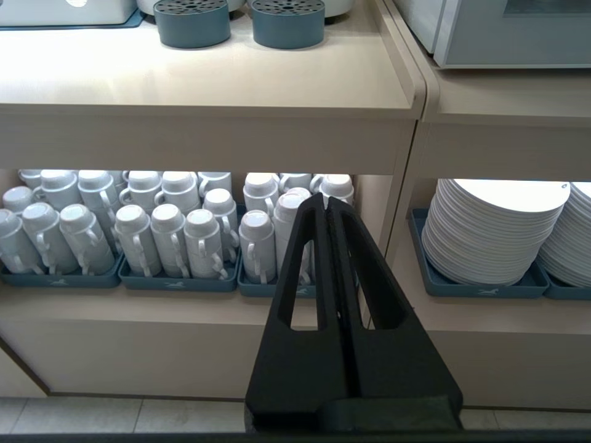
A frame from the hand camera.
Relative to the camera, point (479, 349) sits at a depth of 89 cm.
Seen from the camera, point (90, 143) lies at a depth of 53 cm.
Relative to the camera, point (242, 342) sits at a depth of 90 cm.
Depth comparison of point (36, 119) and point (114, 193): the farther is point (114, 193).
